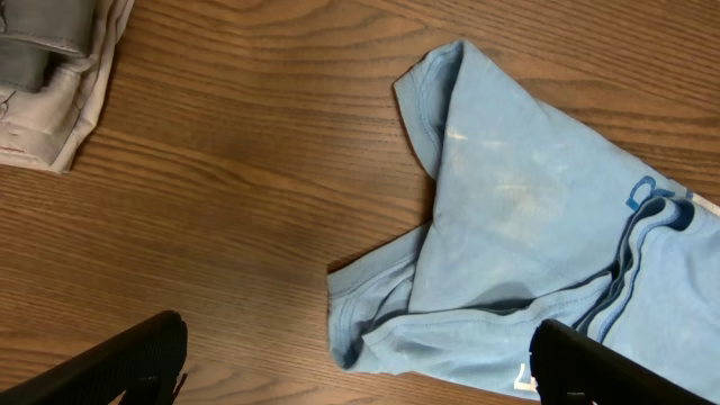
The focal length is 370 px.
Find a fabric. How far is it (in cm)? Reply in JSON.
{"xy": [443, 299], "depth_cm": 26.2}
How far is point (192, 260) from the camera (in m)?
0.27
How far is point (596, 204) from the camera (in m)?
0.26
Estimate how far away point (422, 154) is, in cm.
26.1
